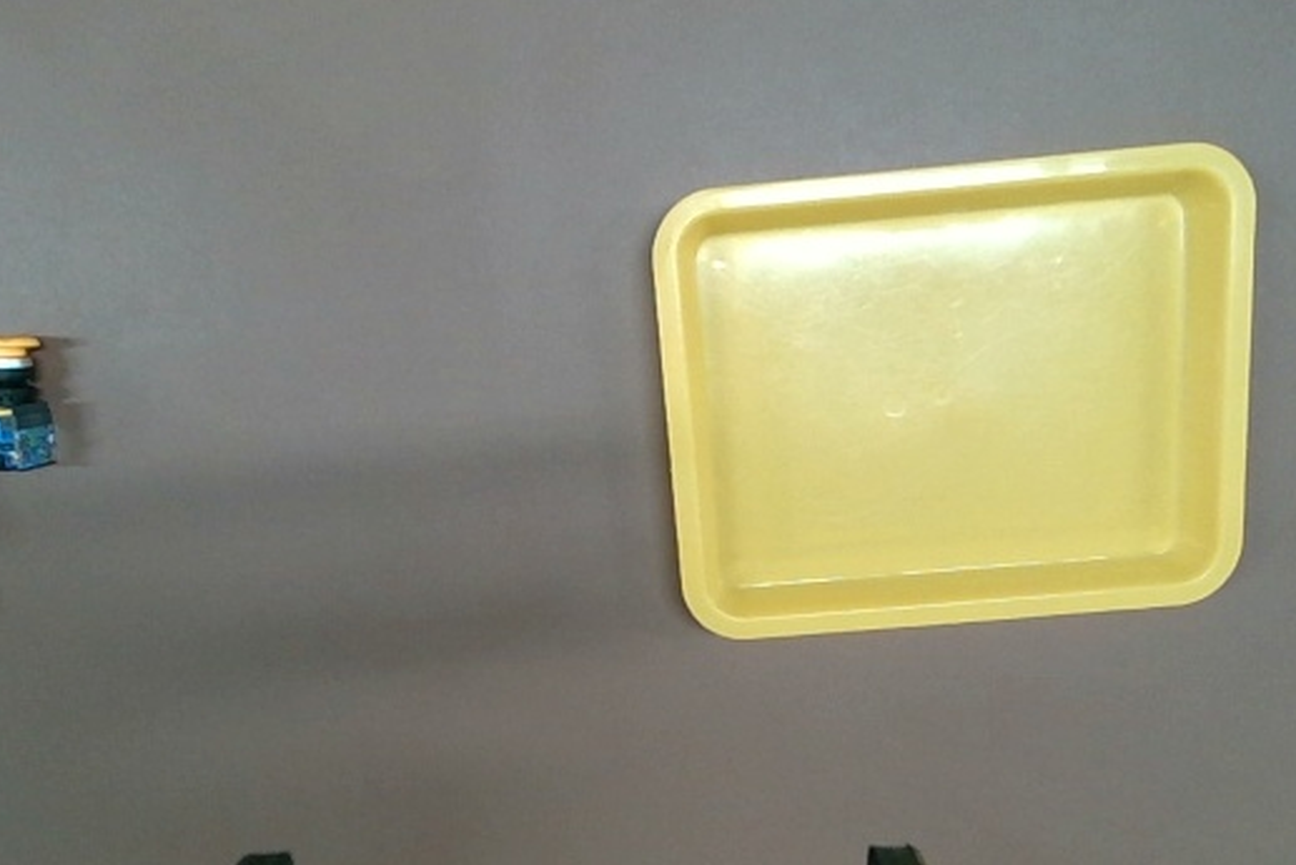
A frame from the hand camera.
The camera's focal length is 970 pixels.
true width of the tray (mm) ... 332
